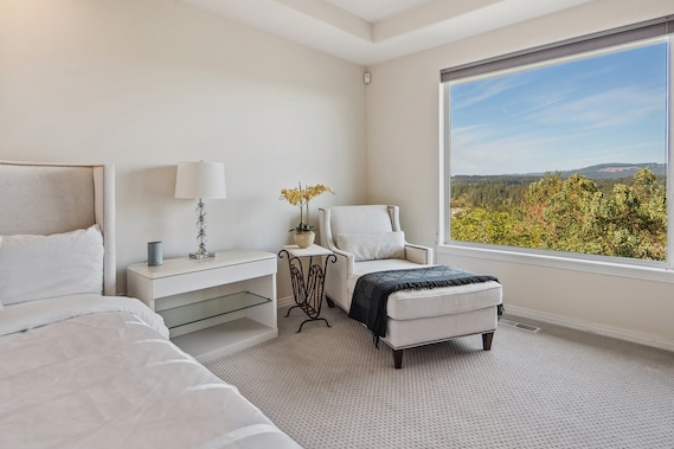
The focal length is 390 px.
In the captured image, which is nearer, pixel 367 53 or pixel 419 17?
pixel 419 17

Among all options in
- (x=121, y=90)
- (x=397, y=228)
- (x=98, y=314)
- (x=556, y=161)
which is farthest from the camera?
(x=397, y=228)

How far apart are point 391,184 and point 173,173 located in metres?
2.29

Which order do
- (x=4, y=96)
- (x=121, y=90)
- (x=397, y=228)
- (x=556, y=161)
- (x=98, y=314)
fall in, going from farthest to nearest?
(x=397, y=228)
(x=556, y=161)
(x=121, y=90)
(x=4, y=96)
(x=98, y=314)

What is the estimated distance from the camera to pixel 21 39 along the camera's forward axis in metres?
2.28

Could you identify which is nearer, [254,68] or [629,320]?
[629,320]

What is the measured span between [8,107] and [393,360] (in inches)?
108

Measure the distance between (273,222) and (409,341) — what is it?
1.72 meters

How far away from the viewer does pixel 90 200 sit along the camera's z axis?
2388 mm

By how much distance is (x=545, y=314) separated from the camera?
3.29 m

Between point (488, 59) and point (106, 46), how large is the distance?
3.09m

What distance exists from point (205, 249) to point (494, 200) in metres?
2.68

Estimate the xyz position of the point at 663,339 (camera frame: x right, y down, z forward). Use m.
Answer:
(2.32, 0.81, 2.73)

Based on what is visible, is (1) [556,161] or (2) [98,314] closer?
(2) [98,314]

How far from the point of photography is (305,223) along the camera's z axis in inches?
152

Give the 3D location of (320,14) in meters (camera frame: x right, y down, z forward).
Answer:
(-0.14, -1.75, 3.23)

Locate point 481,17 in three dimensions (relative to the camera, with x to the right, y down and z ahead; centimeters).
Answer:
(118, -170, 315)

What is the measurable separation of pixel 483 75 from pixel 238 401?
11.8 feet

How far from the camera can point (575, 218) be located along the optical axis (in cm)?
323

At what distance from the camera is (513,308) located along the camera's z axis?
3.49 m

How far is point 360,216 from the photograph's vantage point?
377cm

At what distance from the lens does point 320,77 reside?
395 centimetres

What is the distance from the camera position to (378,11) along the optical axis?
347cm
